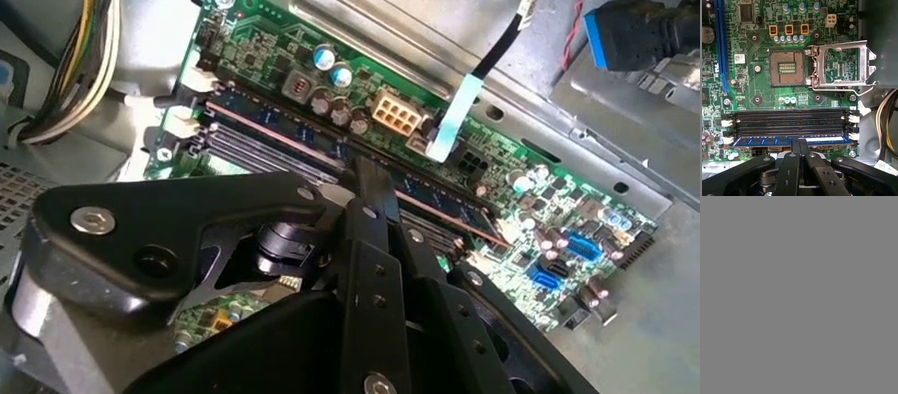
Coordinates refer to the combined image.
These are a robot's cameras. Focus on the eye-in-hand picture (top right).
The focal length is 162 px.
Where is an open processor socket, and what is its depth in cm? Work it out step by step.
Position in the image: (787, 67)
Edge pixels: (786, 51), (786, 85)
Apparent size = 85 − 51 = 34 px
Actual size ≈ 4.1 cm
Depth = focal length × actual size ÷ apparent size = 162 × 4.1 ÷ 34 = 19.5 cm
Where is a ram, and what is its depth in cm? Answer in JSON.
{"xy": [762, 141], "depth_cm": 18.8}
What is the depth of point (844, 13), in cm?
18.8
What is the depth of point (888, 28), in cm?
14.7
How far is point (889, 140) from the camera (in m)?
0.204
